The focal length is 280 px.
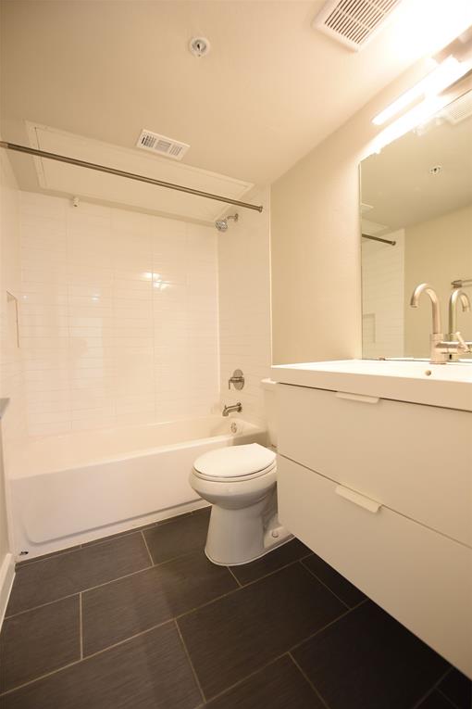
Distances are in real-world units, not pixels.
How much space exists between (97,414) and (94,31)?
85.1 inches

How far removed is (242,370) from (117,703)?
1866mm

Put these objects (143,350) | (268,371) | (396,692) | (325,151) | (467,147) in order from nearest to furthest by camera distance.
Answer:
(396,692) → (467,147) → (325,151) → (268,371) → (143,350)

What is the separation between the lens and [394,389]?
26.8 inches

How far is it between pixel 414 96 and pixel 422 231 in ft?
1.68

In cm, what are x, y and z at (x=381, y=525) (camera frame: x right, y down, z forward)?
(37, 44, 72)

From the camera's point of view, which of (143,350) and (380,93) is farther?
(143,350)

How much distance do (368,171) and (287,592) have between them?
6.28 feet

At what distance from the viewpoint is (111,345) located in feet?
7.67

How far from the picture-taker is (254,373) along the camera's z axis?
7.39 feet

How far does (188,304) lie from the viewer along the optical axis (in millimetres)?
2643

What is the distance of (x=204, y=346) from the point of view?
108 inches

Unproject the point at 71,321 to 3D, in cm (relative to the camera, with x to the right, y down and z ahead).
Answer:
(-128, -26, 219)

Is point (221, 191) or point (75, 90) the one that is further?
point (221, 191)

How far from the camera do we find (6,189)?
162cm

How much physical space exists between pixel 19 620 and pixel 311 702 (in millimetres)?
1063

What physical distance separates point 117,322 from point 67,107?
1383 millimetres

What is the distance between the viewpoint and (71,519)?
4.83 feet

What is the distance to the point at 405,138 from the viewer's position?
1.23 meters

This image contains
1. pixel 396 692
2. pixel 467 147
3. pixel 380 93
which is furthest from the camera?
pixel 380 93

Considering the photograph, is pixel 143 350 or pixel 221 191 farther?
pixel 143 350

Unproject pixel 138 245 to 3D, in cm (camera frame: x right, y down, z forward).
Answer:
(-84, -94, 242)

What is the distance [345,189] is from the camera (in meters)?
1.46
